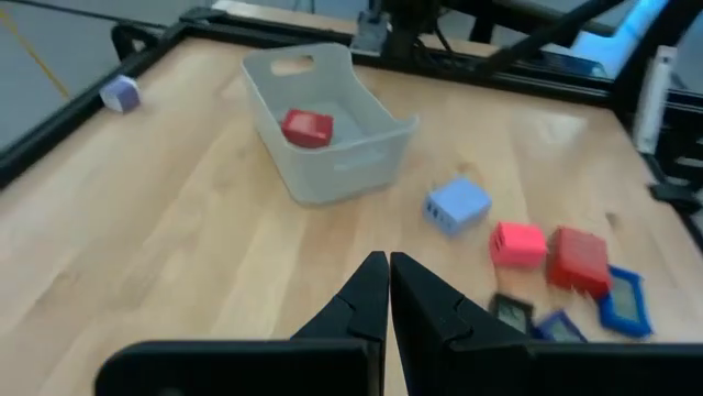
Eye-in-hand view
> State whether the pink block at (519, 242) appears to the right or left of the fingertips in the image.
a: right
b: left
a: right
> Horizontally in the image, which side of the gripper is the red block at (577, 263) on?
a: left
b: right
b: right
